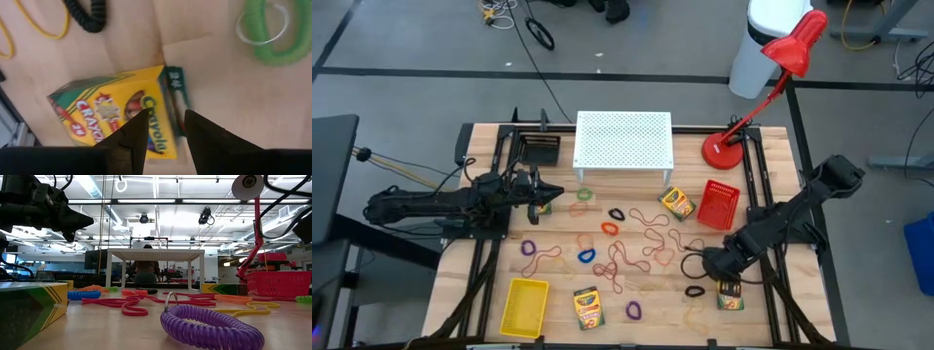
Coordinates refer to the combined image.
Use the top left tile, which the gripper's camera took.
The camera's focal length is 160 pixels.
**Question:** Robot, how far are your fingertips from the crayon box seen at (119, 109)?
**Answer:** around 0.037 meters

